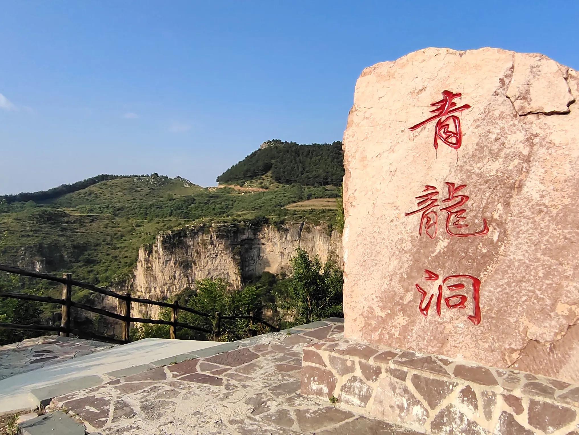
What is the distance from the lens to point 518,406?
2323mm

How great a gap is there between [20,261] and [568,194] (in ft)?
85.3

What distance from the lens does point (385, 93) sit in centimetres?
328

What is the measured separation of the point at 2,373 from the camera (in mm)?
4411

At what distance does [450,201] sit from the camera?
288 cm

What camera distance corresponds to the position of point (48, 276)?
5656 mm

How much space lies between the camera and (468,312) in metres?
2.78

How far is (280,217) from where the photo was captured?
36401 mm

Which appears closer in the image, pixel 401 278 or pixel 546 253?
pixel 546 253

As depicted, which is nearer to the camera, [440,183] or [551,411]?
[551,411]

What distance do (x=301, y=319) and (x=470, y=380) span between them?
648cm

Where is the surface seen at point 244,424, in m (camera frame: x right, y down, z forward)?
(-0.28, 1.34, 2.86)

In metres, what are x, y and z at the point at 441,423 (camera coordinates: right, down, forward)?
(0.93, 1.26, 2.60)

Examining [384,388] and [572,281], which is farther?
[384,388]

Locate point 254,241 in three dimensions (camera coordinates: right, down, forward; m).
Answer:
(-2.84, 2.03, 36.70)

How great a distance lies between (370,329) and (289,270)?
32935 mm

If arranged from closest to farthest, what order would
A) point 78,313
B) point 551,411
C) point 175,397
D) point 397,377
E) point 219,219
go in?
1. point 551,411
2. point 397,377
3. point 175,397
4. point 78,313
5. point 219,219

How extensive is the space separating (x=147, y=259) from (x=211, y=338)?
81.3ft

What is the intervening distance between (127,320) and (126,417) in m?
3.60

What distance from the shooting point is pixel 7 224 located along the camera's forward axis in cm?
2730

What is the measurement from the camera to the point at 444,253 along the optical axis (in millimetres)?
2888

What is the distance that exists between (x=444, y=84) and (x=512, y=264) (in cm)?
132

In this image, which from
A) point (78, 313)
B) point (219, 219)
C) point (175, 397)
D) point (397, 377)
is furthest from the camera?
point (219, 219)
